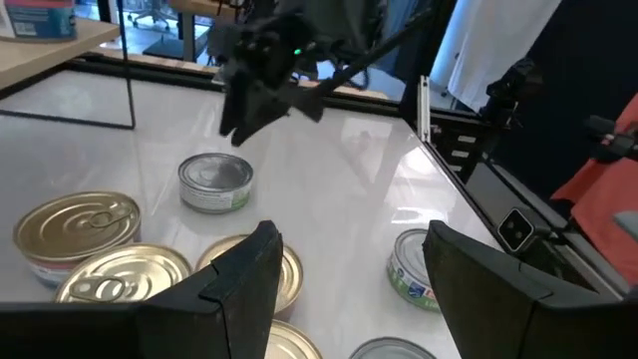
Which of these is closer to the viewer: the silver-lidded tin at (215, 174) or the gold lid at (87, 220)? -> The gold lid is closer to the camera.
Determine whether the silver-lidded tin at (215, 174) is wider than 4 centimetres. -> yes
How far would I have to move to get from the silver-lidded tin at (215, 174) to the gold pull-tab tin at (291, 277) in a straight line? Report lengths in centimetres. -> About 17.7 centimetres.
